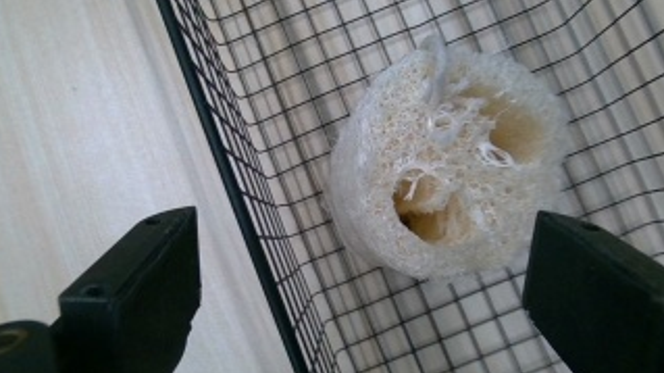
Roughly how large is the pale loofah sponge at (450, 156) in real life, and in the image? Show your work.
Real size ≈ 6.0 cm
Endpoints: (409, 274), (487, 54)
Apparent size = √((487 − 409)² + (274 − 54)²) = 233 px
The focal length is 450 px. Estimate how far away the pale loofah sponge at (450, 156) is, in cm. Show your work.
Depth = focal length × real size / apparent size = 450 × 6.0 / 233 = 11.6 cm
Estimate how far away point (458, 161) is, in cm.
11.9
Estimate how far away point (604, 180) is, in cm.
19.5
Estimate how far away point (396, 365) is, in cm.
19.5
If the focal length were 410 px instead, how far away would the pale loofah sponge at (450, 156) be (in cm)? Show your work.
Depth = focal length × real size / apparent size = 410 × 6.0 / 233 = 10.6 cm
